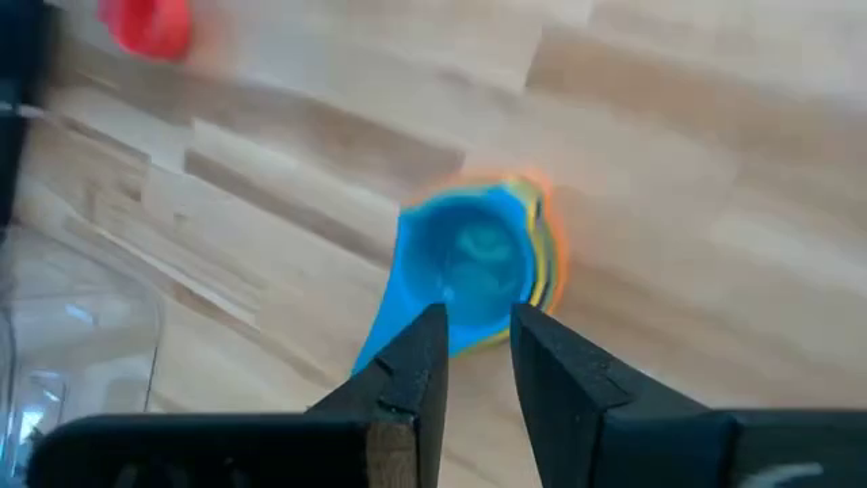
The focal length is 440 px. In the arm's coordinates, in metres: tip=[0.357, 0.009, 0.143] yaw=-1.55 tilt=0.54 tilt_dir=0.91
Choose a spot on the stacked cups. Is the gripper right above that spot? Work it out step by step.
Stacked cups: at (482, 265)
Going straight down, the gripper lands at: (560, 282)
Gap right in the picture ≈ -0.036 m
Gap up in the picture ≈ 0.007 m
Picture right, in the arm's axes = (cos(yaw), sin(yaw)) = (cos(-1.55), sin(-1.55)) = (0.021, -1.000)
Picture up, in the arm's axes = (-sin(yaw), cos(yaw)) = (1.000, 0.021)
Move = gap right × picture right + gap up × picture up = -0.036 × (0.021, -1.000) + 0.007 × (1.000, 0.021) = (0.006, 0.036) m
Target = tip + move = (0.357, 0.009) + (0.006, 0.036) = (0.363, 0.045) m
Length of the move = √(0.006² + 0.036²) = 0.036 m
Lined up (within 0.02 m)? 0.036 ≥ 0.02, so no
